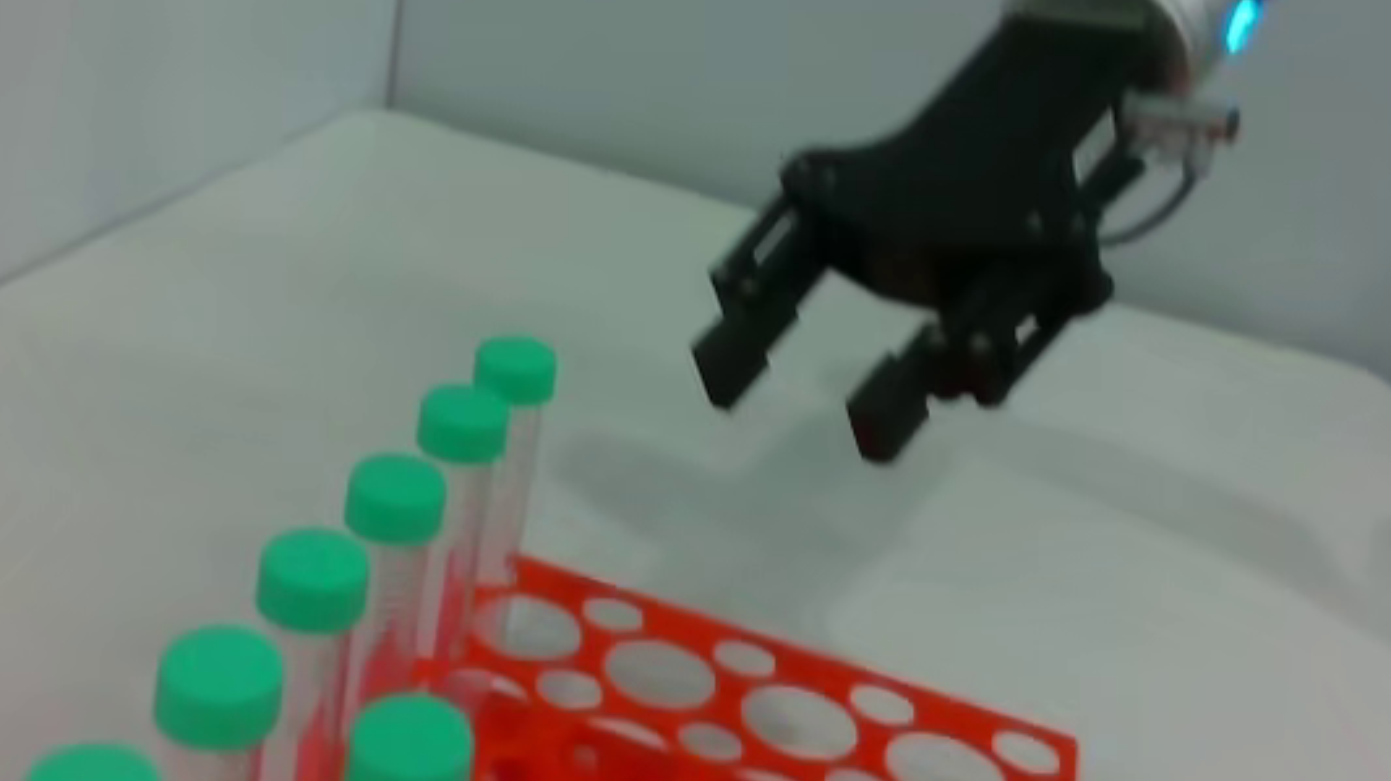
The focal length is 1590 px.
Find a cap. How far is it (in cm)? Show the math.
Pixel: (411, 740)
Edge pixels: (348, 760), (471, 760)
Span in pixels = 471 − 348 = 123 px
True span ≈ 2.0 cm
Depth = focal length × true span / span in pixels = 1590 × 2.0 / 123 = 25.9 cm
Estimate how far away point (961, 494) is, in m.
0.630
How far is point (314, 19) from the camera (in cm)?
85.5
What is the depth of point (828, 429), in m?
0.664
